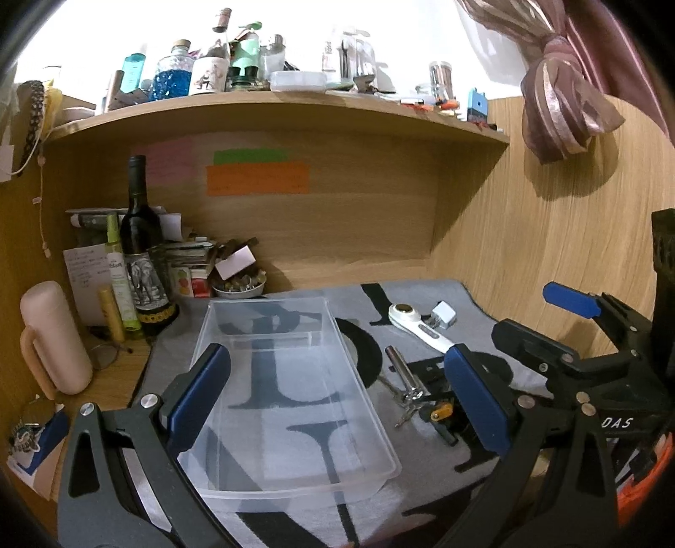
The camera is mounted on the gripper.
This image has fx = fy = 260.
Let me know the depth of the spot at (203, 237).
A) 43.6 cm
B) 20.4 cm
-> A) 43.6 cm
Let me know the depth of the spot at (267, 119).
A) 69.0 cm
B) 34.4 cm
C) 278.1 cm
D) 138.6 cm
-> B) 34.4 cm
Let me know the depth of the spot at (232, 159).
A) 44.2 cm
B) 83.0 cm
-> A) 44.2 cm
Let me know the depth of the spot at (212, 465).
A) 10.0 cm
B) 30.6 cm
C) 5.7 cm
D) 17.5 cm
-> D) 17.5 cm
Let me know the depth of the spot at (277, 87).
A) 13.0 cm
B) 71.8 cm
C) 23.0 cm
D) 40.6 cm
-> C) 23.0 cm
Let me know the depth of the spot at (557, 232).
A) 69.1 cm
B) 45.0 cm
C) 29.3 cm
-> C) 29.3 cm
